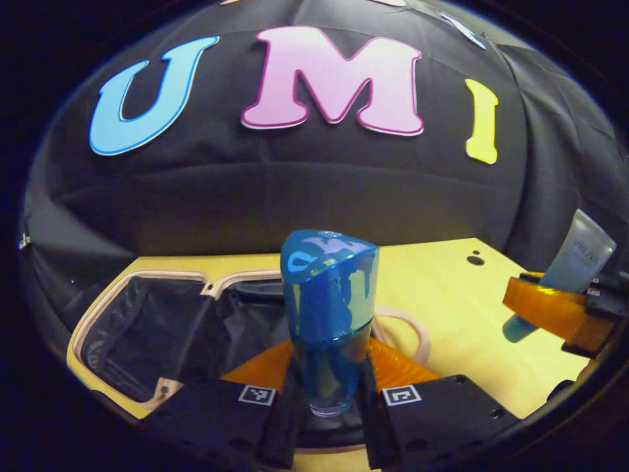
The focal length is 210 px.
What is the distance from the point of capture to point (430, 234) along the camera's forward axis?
54.1cm

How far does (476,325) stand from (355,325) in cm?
34.4

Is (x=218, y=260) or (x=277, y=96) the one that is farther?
(x=218, y=260)

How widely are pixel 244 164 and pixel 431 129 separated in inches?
16.01

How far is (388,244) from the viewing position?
0.539m

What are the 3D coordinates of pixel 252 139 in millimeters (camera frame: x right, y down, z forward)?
(-117, -198, 339)

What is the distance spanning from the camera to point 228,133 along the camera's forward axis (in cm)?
32.3

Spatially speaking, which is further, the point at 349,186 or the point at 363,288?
the point at 349,186

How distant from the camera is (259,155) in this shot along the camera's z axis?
36.0 centimetres

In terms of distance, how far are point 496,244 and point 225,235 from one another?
921mm

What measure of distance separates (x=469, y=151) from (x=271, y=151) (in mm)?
484

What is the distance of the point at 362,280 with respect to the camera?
81 millimetres

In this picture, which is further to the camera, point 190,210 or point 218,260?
point 218,260

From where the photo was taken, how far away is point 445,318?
29.5 cm

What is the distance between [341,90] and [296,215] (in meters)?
0.309

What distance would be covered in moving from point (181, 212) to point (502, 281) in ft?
2.581

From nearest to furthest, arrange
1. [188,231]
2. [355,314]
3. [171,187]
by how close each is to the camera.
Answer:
[355,314] < [171,187] < [188,231]

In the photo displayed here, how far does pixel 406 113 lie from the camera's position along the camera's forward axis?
0.337m

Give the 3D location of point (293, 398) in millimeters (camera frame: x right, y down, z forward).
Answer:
(-12, 80, 66)

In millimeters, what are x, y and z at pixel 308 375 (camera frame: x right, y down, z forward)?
(-6, 86, 93)

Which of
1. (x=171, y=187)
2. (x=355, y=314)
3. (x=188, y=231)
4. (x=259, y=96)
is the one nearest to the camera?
(x=355, y=314)

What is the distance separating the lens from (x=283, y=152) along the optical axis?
1.193 feet

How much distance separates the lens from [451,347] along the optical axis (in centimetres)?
23.3
